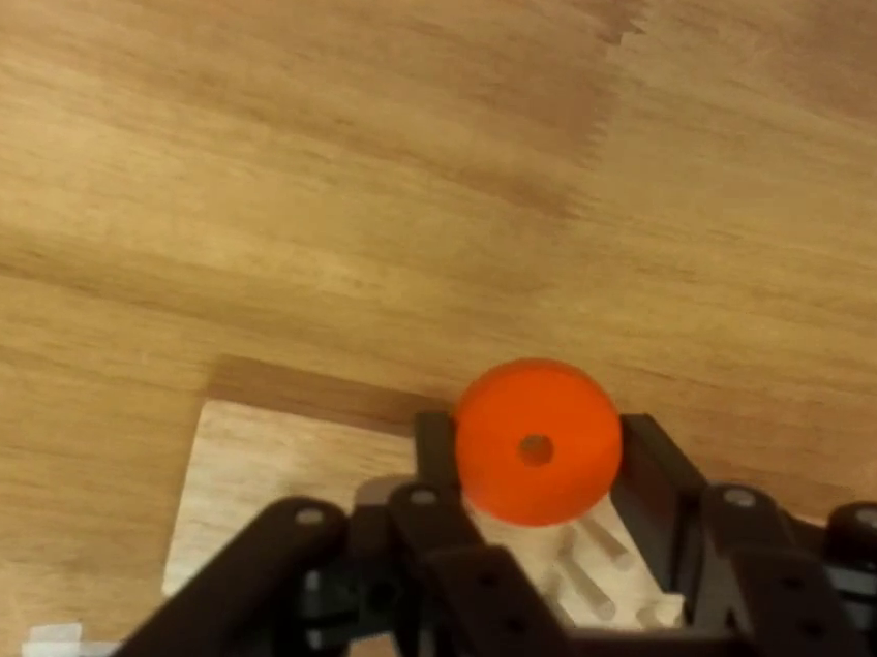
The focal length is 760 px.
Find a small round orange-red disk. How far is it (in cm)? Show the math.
Location: (537, 411)
Endpoints: (536, 359), (541, 525)
Span in pixels = √((541 - 536)² + (525 - 359)²) = 166 px
Actual span ≈ 3.5 cm
Distance from the camera = focal length · actual span / span in pixels = 760 · 3.5 / 166 = 16.0 cm
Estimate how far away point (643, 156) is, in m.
0.199
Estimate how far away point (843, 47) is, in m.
0.204
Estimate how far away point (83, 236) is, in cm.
17.4
